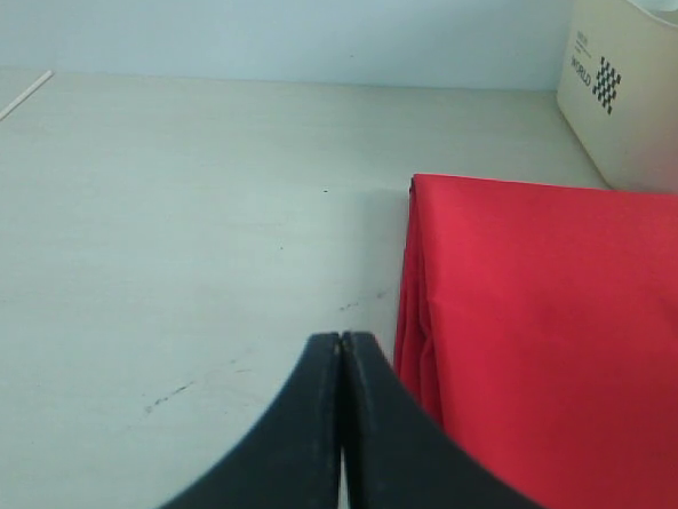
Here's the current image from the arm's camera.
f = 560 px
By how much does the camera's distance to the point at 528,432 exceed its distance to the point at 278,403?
About 199 mm.
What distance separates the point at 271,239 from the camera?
About 422 mm.
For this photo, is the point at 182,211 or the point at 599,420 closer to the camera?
The point at 599,420.
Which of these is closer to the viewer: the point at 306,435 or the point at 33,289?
The point at 306,435.
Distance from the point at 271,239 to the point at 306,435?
About 348 mm.
